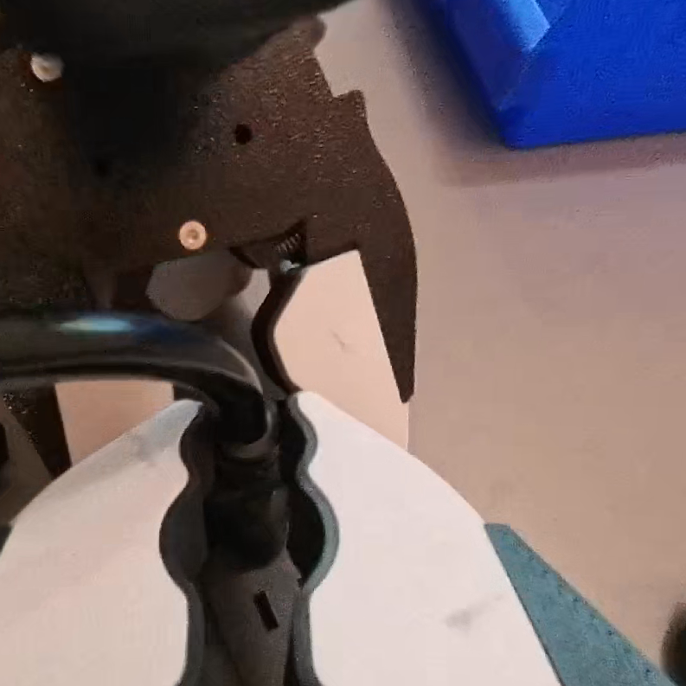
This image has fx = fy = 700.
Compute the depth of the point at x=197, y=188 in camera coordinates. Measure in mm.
approximately 152 millimeters
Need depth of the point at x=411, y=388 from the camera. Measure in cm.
approximately 17.8 centimeters
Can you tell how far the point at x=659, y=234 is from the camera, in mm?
approximately 312 millimeters
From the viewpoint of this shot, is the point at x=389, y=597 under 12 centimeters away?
yes
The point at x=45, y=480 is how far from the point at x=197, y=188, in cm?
approximately 11.0 centimeters
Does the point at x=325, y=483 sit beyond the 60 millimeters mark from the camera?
yes
